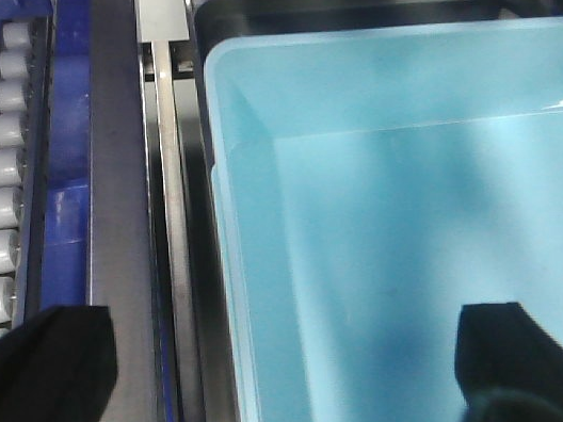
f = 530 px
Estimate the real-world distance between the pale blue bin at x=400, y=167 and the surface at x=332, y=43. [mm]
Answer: about 107 millimetres
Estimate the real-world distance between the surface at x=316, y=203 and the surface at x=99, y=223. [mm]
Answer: about 136 millimetres
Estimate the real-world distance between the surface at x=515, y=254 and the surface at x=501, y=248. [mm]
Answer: about 9 millimetres
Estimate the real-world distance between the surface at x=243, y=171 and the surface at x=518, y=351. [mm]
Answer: about 250 millimetres
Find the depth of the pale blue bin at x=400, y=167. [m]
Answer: about 0.336 metres
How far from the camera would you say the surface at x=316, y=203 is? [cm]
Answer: about 32.3 centimetres
